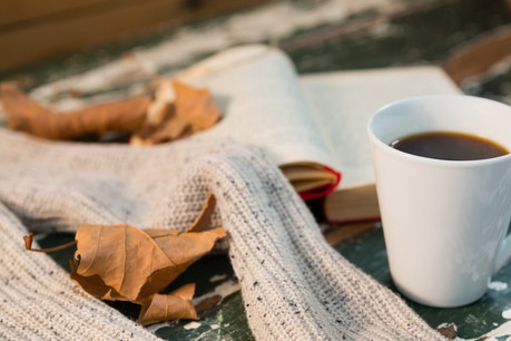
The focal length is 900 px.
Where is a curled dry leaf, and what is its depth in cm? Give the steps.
Location: (141, 264)
Edges: (26, 246), (224, 235)
Size in pixels = √((224 − 26)² + (246 − 235)²) = 198 px
Actual size ≈ 11.0 cm
Depth = focal length × actual size ÷ size in pixels = 900 × 11.0 ÷ 198 = 50.0 cm
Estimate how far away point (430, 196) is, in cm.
45.3
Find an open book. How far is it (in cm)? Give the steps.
Location: (310, 118)
Edges: (178, 76), (367, 138)
Size in pixels = √((367 − 178)² + (138 − 76)²) = 199 px
Actual size ≈ 13.6 cm
Depth = focal length × actual size ÷ size in pixels = 900 × 13.6 ÷ 199 = 61.5 cm
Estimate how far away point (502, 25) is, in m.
0.831
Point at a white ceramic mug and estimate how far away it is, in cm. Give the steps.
Location: (458, 195)
Edges: (420, 302), (491, 101)
Size in pixels = √((491 − 420)² + (302 − 101)²) = 213 px
Actual size ≈ 11.1 cm
Depth = focal length × actual size ÷ size in pixels = 900 × 11.1 ÷ 213 = 46.9 cm
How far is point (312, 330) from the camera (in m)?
0.459
